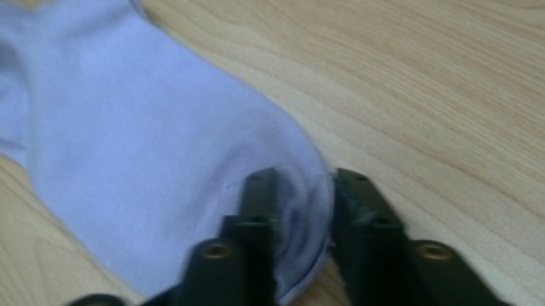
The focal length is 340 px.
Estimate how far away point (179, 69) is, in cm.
13.6
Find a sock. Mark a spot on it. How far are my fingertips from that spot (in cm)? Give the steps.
Where the fingertips would meet: pixel (298, 203), depth ≈ 11.2 cm
Sock: pixel (138, 134), depth ≈ 12.4 cm
Ahead = object depth − fingertip depth = 12.4 − 11.2 = 1.2 cm
Right of the fingertips ≈ -5.7 cm
Down from the fingertips ≈ -2.4 cm
Straight-line distance = √(ahead² + right² + down²) = √(1.2² + (-5.7)² + (-2.4)²) = 6.3 cm
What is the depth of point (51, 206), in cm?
12.6
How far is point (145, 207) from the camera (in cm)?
10.8
